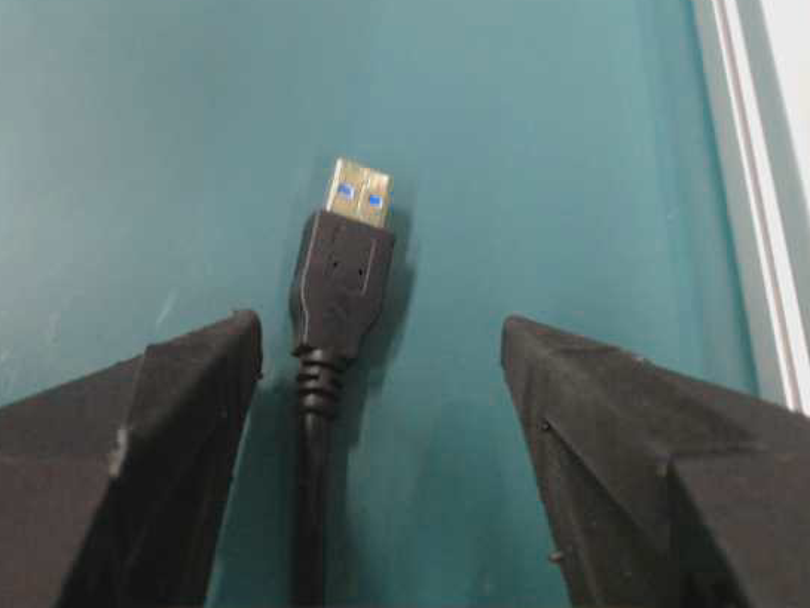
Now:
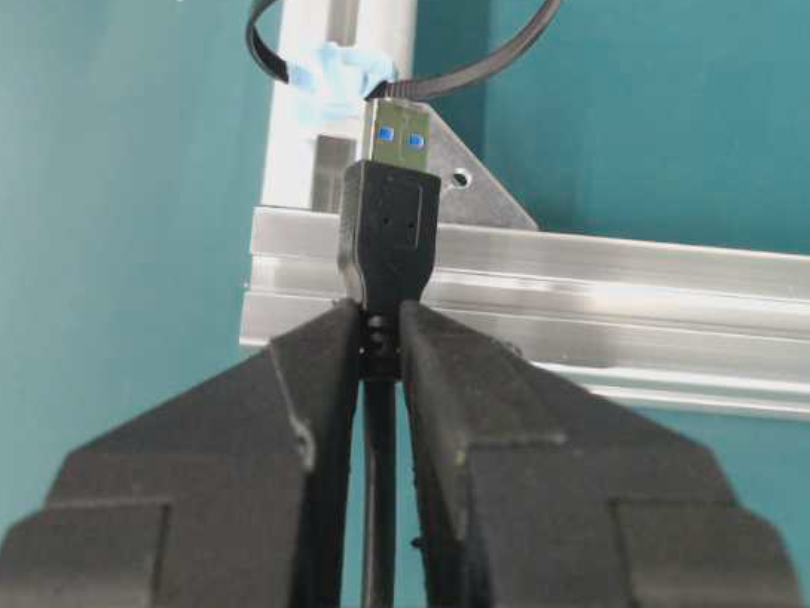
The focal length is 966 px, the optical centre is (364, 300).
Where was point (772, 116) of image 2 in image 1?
out of view
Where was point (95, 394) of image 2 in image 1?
out of view
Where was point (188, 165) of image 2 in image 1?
out of view
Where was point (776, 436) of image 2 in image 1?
out of view
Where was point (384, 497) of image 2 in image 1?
moved
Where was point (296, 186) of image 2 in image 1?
out of view
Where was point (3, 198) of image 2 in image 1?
out of view
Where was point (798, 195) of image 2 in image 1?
out of view
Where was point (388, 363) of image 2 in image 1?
moved
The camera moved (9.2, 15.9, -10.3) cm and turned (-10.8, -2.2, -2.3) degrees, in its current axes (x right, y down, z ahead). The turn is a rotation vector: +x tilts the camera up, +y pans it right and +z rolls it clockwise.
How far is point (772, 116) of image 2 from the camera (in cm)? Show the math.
Same point in image 1: out of view, so can't triangulate
Estimated depth ≈ 24.0 cm
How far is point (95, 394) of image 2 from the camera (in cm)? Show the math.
Same point in image 1: out of view, so can't triangulate
Estimated depth ≈ 21.2 cm
